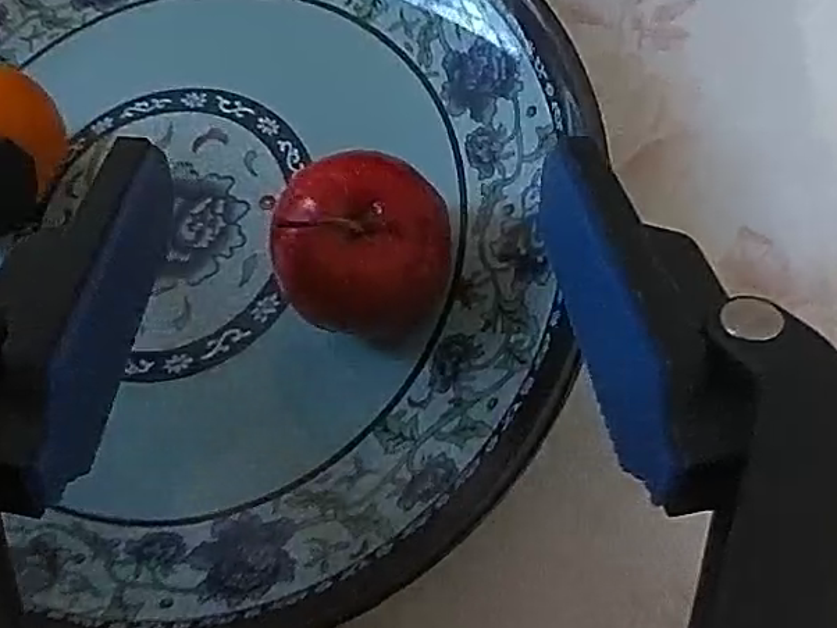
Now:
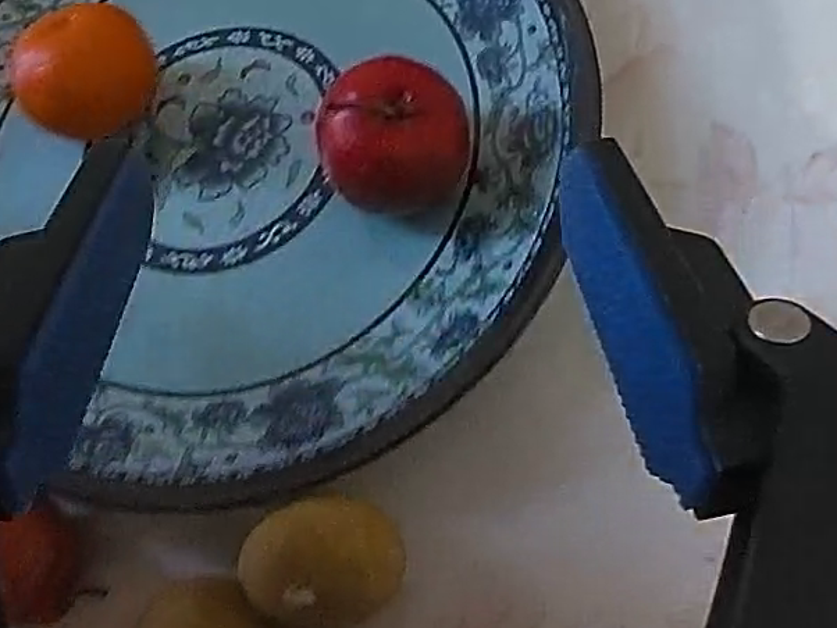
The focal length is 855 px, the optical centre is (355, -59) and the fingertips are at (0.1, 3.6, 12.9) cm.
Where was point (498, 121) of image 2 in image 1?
[488, 220]
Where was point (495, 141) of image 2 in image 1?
[483, 244]
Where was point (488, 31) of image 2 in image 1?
[480, 108]
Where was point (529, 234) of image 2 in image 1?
[519, 368]
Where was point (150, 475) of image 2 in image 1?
[76, 614]
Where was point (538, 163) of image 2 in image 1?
[534, 275]
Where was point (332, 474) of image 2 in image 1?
out of view
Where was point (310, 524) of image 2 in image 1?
out of view
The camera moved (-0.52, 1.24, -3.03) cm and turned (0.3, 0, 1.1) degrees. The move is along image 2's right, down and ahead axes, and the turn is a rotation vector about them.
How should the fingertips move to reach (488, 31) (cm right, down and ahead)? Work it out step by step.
In image 1: (480, 108)
Lens distortion: small
Corrected for the turn = (480, 108) rotated by (-0.3, 0, -1.1) degrees = (483, 110)
Disparity in y = 110 - 31 = 79 px
Pixels from centre = 110 - (-59) = 169 px
Depth = (focal length * move down - pixels from centre * move ahead) / disparity = (855 * 1.24 - 169 * (-3.03)) / 79 = (1060.2 - (-512.07)) / 79 = 1572.27 / 79 = 19.9 cm
Right of the camera = (x - centre x) * depth / focal length = (488 - 355) * 19.9 / 855 = 3.1 cm
Down from the camera = (y - centre y) * depth / focal length = (31 - (-59)) * 19.9 / 855 = 2.1 cm
Offset = (right, down, depth) - fingertips = (3.1, 2.1, 19.9) - (0.1, 3.6, 12.9) = (3.0, -1.5, 7.0) cm
Between the fingers? no
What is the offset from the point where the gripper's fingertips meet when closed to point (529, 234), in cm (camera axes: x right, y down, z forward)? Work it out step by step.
In image 1: (519, 368)
Lens distortion: too large to triangulate
Estimated depth ~ 15.0 cm
Right of the camera ~ 3.2 cm
Down from the camera ~ 5.4 cm
Offset = (right, down, depth) - fingertips = (3.2, 5.4, 15.0) - (0.1, 3.6, 12.9) = (3.1, 1.8, 2.1) cm
Between the fingers? no
